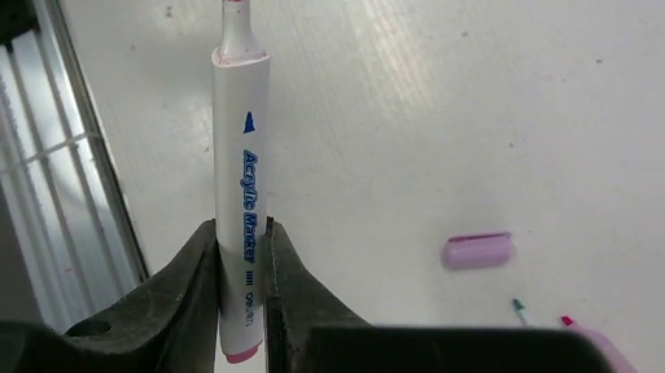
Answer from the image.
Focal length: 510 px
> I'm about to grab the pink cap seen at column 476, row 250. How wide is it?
approx. 2.1 cm
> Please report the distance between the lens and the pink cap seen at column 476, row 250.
approx. 33.6 cm
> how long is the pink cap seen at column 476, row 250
approx. 4.4 cm
